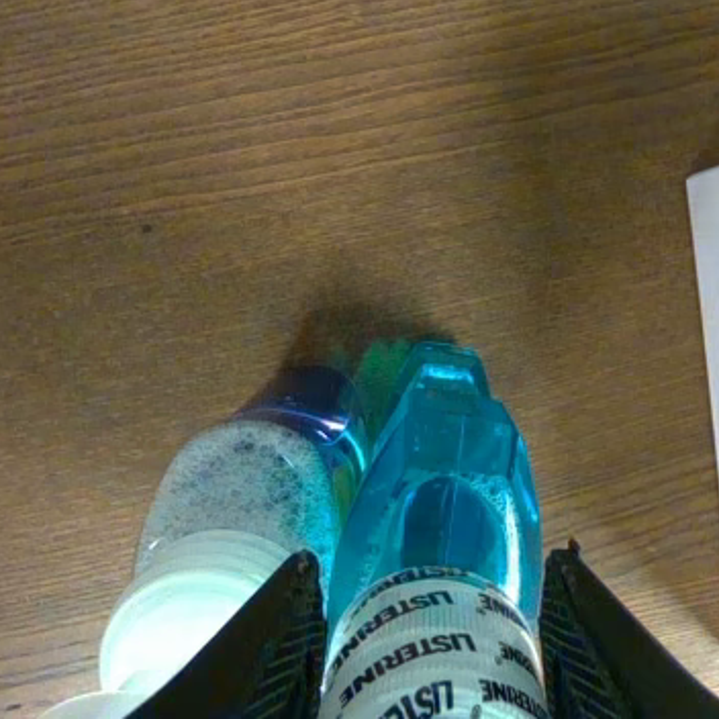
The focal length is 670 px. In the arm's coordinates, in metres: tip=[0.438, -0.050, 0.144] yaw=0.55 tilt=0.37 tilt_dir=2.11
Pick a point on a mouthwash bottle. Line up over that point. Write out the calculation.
Mouthwash bottle: at (434, 587)
Spot straight below the gripper: (432, 587)
Gap right in the picture ≈ 0.000 m
Gap up in the picture ≈ 0.002 m
Picture right, in the arm's axes = (cos(yaw), sin(yaw)) = (cos(0.55), sin(0.55)) = (0.853, 0.523)
Picture up, in the arm's axes = (-sin(yaw), cos(yaw)) = (-0.523, 0.853)
Move = gap right × picture right + gap up × picture up = 0.000 × (0.853, 0.523) + 0.002 × (-0.523, 0.853) = (-0.001, 0.002) m
Goal = tip + move = (0.438, -0.050) + (-0.001, 0.002) = (0.437, -0.048) m
Length of the move = √((-0.001)² + 0.002²) = 0.002 m
Lined up before the move (within 0.02 m)? 0.002 < 0.02, so yes
